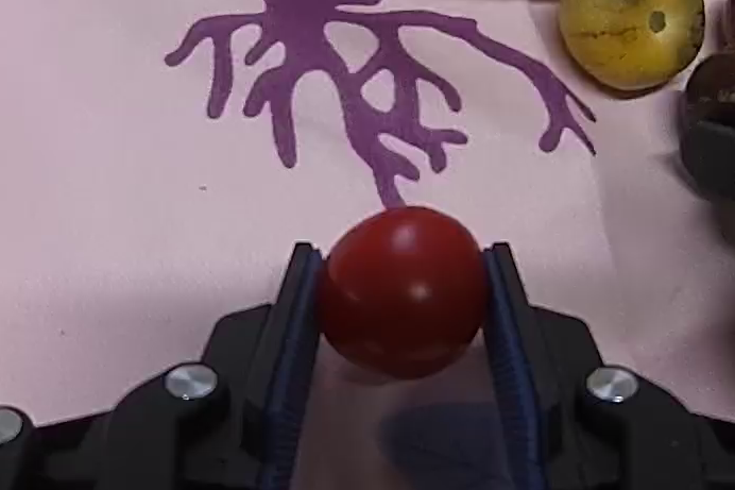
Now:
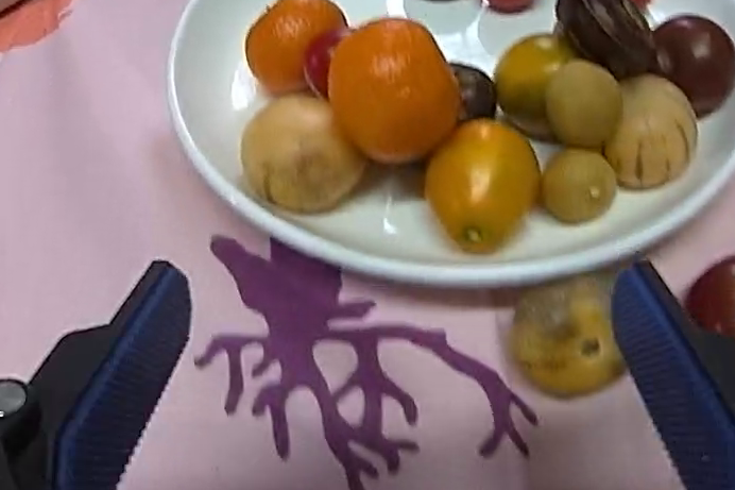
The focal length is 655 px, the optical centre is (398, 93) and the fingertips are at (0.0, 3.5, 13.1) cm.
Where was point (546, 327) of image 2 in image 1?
out of view
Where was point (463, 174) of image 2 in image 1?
out of view
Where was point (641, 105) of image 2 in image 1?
out of view
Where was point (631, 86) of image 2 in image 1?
out of view
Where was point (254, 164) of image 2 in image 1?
out of view
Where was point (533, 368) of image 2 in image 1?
[599, 40]
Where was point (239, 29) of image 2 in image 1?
out of view
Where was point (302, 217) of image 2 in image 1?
out of view
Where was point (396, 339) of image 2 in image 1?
[419, 26]
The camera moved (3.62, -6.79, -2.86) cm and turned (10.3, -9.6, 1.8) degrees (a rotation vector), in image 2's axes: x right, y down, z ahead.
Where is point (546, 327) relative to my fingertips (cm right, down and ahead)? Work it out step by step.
In image 1: out of view, so can't triangulate
Depth ≈ 17.4 cm
Right of the camera ≈ 4.2 cm
Down from the camera ≈ 6.6 cm
Offset = (right, down, depth) - fingertips = (4.2, 6.6, 17.4) - (0.0, 3.5, 13.1) = (4.2, 3.1, 4.3) cm
If I closed now, would that point be between the fingertips? no
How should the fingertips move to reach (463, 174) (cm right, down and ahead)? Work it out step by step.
In image 1: out of view, so can't triangulate
Depth ≈ 20.3 cm
Right of the camera = (x - centre x) × depth / focal length = (463 - 398) × 20.3 / 655 = 2.0 cm
Down from the camera = (y - centre y) × depth / focal length = (174 - 93) × 20.3 / 655 = 2.5 cm
Offset = (right, down, depth) - fingertips = (2.0, 2.5, 20.3) - (0.0, 3.5, 13.1) = (2.0, -1.0, 7.2) cm
If I closed now, would that point be between the fingertips? no
